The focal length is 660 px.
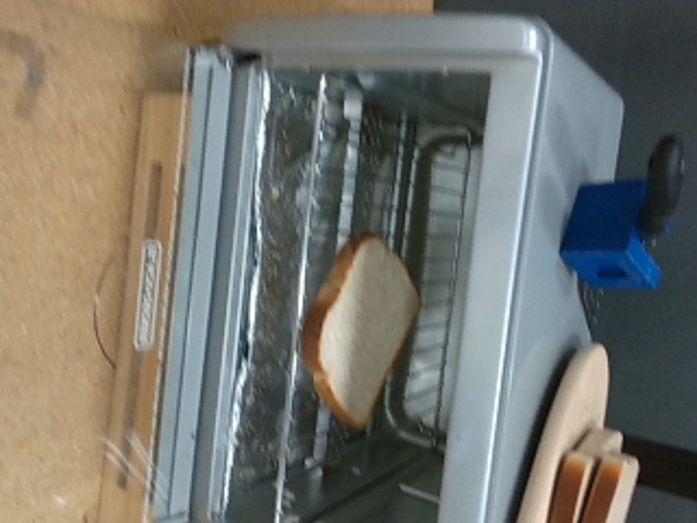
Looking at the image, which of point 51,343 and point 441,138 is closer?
point 51,343

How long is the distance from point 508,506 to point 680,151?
0.670 ft

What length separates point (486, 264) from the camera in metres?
0.336

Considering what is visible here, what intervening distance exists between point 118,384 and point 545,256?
280mm

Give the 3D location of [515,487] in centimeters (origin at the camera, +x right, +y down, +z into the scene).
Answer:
(8.6, 12.6, 37.1)

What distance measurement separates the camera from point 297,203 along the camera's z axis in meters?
0.460

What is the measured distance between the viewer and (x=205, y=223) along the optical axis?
1.281 ft

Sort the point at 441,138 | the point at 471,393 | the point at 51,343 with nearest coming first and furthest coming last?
the point at 471,393
the point at 51,343
the point at 441,138

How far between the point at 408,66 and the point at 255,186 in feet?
0.377

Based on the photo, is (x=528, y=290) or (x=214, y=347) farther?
(x=214, y=347)

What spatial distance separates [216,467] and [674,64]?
20.40 inches

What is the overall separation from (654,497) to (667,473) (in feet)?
0.583

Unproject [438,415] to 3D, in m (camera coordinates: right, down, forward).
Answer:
(0.069, 0.134, 0.571)

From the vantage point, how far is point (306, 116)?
1.493 ft

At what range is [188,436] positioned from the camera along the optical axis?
0.403m

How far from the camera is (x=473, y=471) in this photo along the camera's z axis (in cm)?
34.2

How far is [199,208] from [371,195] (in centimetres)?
17.2

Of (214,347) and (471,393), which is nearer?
(471,393)

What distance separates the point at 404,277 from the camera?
442 mm

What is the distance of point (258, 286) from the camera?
1.339ft

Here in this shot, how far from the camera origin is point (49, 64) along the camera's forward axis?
0.371 meters

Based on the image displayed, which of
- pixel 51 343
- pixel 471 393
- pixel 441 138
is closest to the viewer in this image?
pixel 471 393

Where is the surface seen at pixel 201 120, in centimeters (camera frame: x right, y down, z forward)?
(-9.0, -7.9, 38.1)
